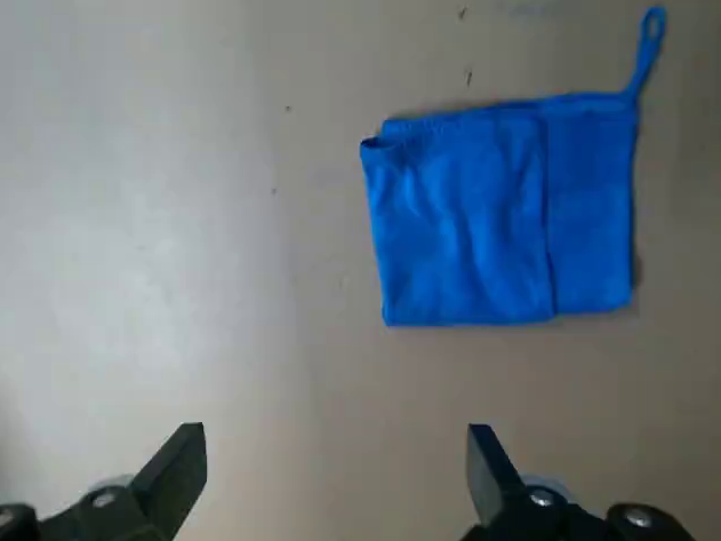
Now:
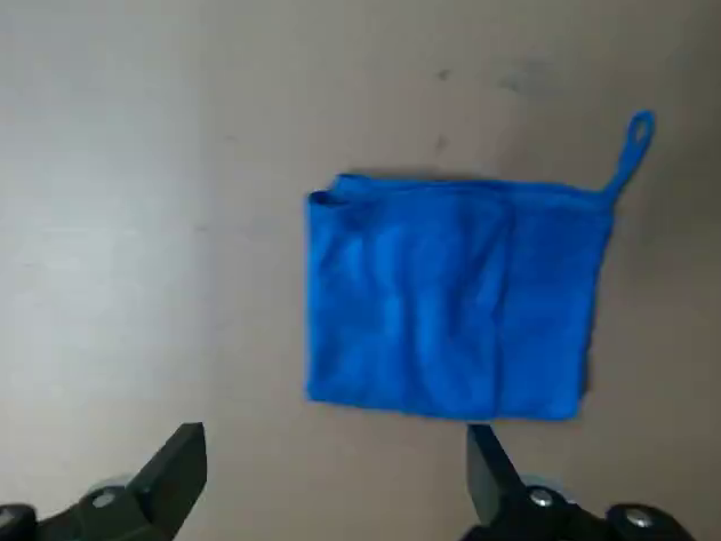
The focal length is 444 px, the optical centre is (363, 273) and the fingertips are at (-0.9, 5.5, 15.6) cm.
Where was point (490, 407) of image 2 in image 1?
[549, 307]
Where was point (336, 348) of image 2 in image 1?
[405, 276]
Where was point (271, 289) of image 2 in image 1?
[342, 233]
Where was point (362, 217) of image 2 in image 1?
[410, 154]
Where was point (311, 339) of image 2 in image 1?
[381, 271]
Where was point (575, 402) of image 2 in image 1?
[627, 289]
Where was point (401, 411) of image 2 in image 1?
[470, 323]
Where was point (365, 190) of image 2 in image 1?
[407, 129]
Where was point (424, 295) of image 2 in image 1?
[475, 215]
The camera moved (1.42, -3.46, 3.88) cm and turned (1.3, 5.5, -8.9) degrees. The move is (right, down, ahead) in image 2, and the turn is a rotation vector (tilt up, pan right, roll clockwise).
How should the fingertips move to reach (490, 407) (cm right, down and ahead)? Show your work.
Same point in image 1: (549, 307)
Lens distortion: small
Without the rotation = (549, 307) rotated by (-1.3, -5.5, 8.9) degrees = (493, 340)
Parallax in y = 340 - 407 = -67 px
Pixels from centre = 340 - 273 = 67 px
Depth = (focal length · move down - pixels from centre · move ahead) / parallax = (444 · (-3.46) - 67 · 3.88) / (-67) = (-1536.24 - 259.96) / (-67) = -1796.2 / (-67) = 26.8 cm
Right of the camera = (x - centre x) · depth / focal length = (490 - 363) · 26.8 / 444 = 7.7 cm
Down from the camera = (y - centre y) · depth / focal length = (407 - 273) · 26.8 / 444 = 8.1 cm
Offset = (right, down, depth) - fingertips = (7.7, 8.1, 26.8) - (-0.9, 5.5, 15.6) = (8.6, 2.6, 11.2) cm
If I closed now, would that point be between the fingertips? no
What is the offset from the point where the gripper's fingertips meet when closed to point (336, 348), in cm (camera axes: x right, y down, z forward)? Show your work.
Same point in image 1: (405, 276)
Lens distortion: small
Without the rotation = (405, 276) rotated by (-1.3, -5.5, 8.9) degrees = (361, 289)
Parallax in y = 289 - 348 = -59 px
Pixels from centre = 289 - 273 = 16 px
Depth = (focal length · move down - pixels from centre · move ahead) / parallax = (444 · (-3.46) - 16 · 3.88) / (-59) = (-1536.24 - 62.08) / (-59) = -1598.32 / (-59) = 27.1 cm
Right of the camera = (x - centre x) · depth / focal length = (336 - 363) · 27.1 / 444 = -1.6 cm
Down from the camera = (y - centre y) · depth / focal length = (348 - 273) · 27.1 / 444 = 4.6 cm
Offset = (right, down, depth) - fingertips = (-1.6, 4.6, 27.1) - (-0.9, 5.5, 15.6) = (-0.7, -0.9, 11.5) cm
If I closed now, would that point be between the fingertips? no
